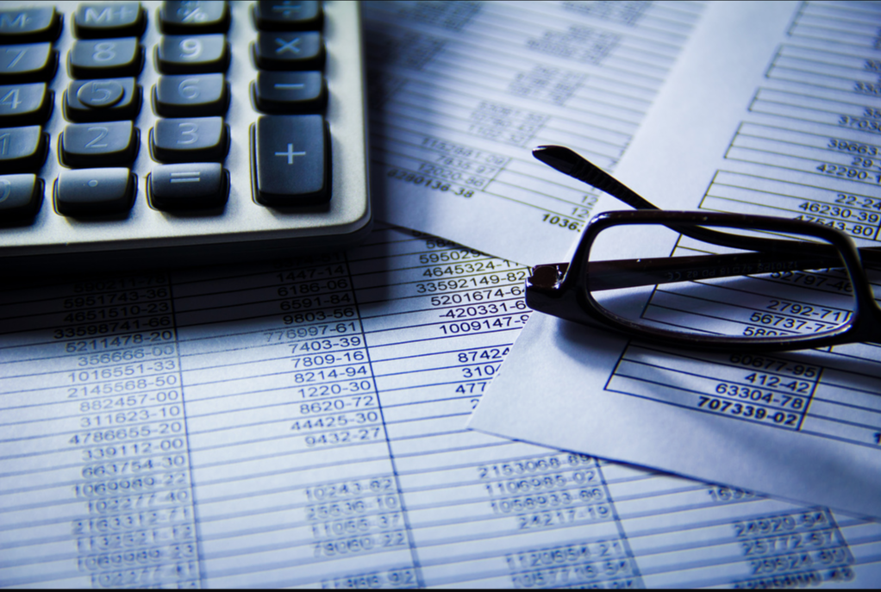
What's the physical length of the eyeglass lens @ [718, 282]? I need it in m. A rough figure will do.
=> About 0.05 meters, I think.
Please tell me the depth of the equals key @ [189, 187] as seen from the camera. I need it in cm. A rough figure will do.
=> Approximately 17 centimeters.
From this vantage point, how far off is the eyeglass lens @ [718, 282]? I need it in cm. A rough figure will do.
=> Roughly 17 centimeters from the viewpoint.
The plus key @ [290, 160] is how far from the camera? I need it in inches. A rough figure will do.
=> Around 7 inches.
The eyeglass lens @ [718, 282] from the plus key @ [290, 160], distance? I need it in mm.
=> I'd say 87 millimeters.
